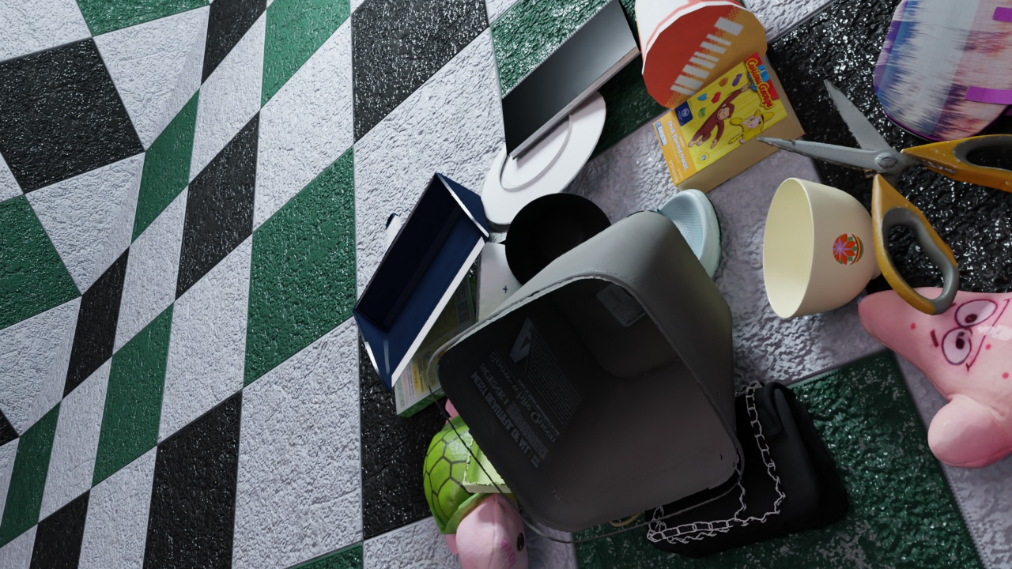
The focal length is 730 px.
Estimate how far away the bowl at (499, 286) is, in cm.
87.6
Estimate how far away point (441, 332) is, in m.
0.960
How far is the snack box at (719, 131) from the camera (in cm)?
74.5
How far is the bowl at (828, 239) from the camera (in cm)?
60.9
